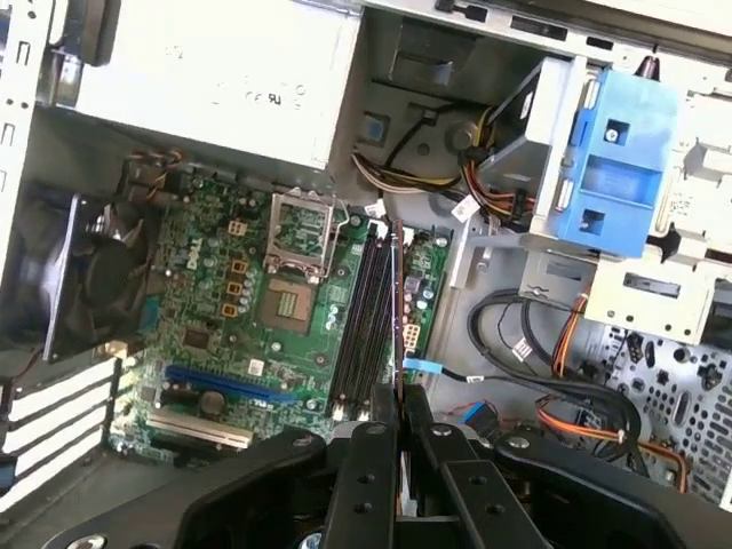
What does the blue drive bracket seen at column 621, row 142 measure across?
1.8 in
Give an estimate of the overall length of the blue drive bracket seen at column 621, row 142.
3.2 in
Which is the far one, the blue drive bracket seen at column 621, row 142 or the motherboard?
the motherboard
